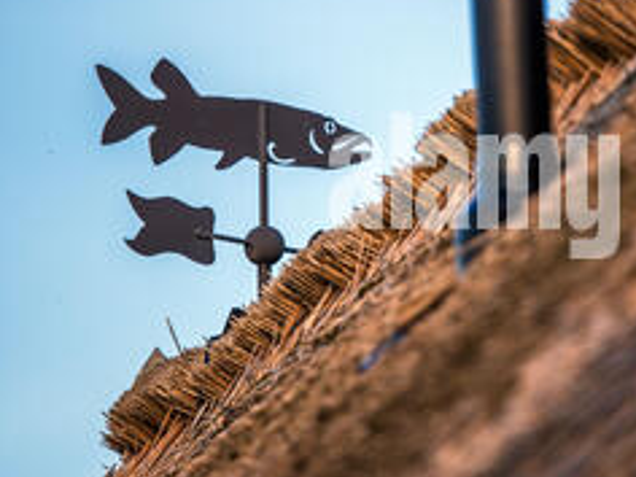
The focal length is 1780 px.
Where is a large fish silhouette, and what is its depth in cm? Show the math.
Pixel: (225, 125)
Edges: (109, 95), (367, 152)
Span in pixels = √((367 − 109)² + (152 − 95)²) = 264 px
Real span ≈ 58.8 cm
Distance from the camera = focal length × real span ÷ span in pixels = 1780 × 58.8 ÷ 264 = 396.5 cm
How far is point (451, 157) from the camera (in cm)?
209.7
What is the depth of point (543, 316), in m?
1.292
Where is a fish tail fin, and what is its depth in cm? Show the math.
Pixel: (125, 106)
Edges: (106, 66), (130, 136)
Span in pixels = √((130 − 106)² + (136 − 66)²) = 74 px
Real span ≈ 15.8 cm
Distance from the camera = focal length × real span ÷ span in pixels = 1780 × 15.8 ÷ 74 = 380.1 cm
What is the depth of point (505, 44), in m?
1.649
